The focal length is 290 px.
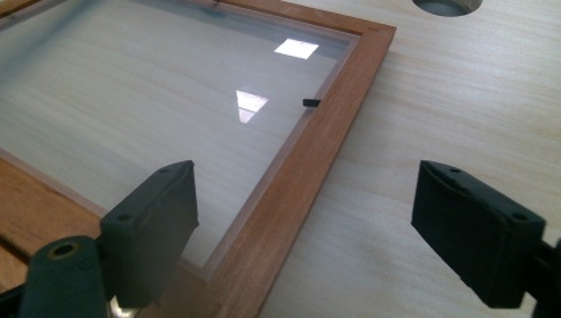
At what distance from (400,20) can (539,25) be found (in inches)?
3.45

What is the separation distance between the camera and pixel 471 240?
0.07 m

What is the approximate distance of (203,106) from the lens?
180 millimetres

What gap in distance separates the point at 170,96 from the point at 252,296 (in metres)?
0.15

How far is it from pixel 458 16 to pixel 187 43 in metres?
0.20

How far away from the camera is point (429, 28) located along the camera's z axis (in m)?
0.20

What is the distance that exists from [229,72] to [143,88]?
0.192 feet

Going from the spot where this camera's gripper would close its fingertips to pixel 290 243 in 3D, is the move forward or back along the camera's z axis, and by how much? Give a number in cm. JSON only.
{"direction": "back", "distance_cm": 2.4}

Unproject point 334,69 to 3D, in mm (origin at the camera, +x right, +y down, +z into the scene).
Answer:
(34, -56, 182)

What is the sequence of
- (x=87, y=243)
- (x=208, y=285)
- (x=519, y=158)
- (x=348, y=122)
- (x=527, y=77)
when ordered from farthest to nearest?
(x=527, y=77) > (x=519, y=158) > (x=348, y=122) > (x=208, y=285) > (x=87, y=243)

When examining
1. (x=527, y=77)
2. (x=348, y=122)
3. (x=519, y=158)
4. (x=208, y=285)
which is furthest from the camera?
(x=527, y=77)

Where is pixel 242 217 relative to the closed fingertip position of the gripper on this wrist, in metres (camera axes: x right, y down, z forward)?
(-0.027, 0.022, 0.028)

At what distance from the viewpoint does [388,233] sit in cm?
13.5

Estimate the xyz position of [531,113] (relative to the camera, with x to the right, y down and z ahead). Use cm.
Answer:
(14.0, -2.5, 15.9)

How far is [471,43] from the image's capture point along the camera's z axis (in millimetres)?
187

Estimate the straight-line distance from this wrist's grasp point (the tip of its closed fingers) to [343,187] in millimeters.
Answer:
43

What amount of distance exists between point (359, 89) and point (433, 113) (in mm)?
57

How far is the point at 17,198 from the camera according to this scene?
9.7 centimetres

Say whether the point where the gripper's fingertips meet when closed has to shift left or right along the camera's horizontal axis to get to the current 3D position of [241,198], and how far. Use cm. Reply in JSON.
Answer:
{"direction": "left", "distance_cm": 2.9}

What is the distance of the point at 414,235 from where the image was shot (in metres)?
0.13

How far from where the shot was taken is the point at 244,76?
0.620ft

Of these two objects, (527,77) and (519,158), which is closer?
(519,158)

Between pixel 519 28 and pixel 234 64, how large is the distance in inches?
7.52

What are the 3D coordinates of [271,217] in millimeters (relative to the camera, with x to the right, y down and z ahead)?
(-3, 19, 93)

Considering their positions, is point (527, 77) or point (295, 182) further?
point (527, 77)

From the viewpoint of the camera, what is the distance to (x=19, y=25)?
236mm

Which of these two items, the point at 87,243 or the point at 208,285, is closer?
the point at 87,243
